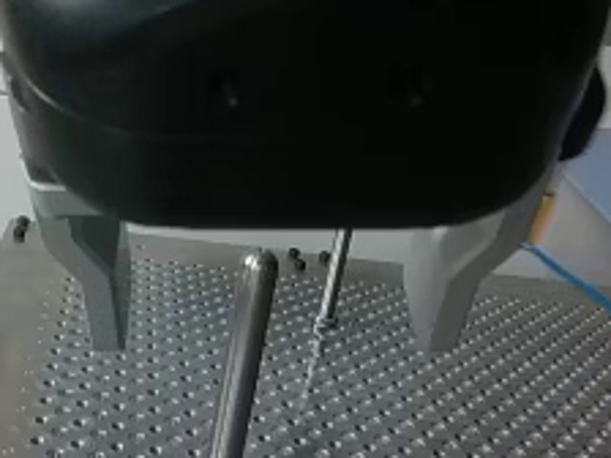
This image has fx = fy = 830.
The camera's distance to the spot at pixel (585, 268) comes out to 133 cm.
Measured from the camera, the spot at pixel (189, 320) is 57 cm away.
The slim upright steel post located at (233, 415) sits 26 cm from the camera.
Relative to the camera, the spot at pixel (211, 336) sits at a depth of 56 cm.
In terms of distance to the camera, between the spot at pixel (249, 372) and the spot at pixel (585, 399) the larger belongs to the spot at pixel (585, 399).
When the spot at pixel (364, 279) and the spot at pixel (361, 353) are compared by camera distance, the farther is the spot at pixel (364, 279).
